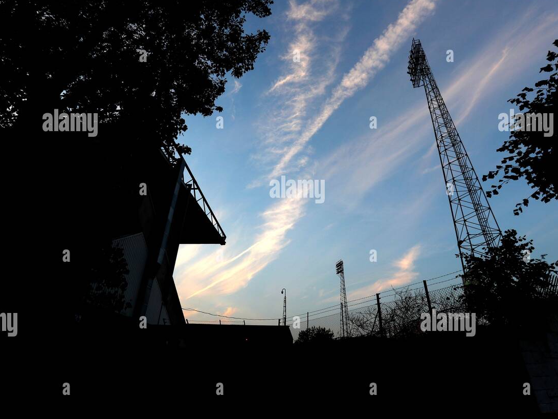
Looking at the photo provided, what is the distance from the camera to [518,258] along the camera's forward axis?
8061 millimetres

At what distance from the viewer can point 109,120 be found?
11.2m

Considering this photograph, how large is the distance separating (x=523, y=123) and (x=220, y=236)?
1811 cm

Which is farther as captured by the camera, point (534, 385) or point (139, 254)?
point (139, 254)

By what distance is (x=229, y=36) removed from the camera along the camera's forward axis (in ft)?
40.5

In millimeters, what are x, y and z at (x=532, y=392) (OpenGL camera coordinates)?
(5503, -3988, -5574)

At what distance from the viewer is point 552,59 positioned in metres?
8.48

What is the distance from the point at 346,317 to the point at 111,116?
16.7 meters

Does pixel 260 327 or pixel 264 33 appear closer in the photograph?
pixel 260 327

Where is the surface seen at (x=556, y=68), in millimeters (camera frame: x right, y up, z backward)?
(9060, 4580, -8489)

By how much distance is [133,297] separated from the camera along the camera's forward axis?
44.2ft

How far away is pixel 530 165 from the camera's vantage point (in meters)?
9.41

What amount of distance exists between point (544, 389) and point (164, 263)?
53.5 ft

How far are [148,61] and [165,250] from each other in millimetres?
9706

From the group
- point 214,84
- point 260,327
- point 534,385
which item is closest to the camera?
point 534,385

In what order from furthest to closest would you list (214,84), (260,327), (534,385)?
1. (214,84)
2. (260,327)
3. (534,385)

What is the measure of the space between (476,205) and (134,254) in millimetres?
22499

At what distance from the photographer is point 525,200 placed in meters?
9.52

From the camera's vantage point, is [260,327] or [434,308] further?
[434,308]

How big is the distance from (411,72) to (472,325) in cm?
2684

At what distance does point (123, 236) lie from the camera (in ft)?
40.8

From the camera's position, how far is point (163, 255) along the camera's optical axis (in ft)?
51.6

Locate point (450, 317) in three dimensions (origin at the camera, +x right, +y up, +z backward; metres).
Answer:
(5.20, -3.30, -7.99)
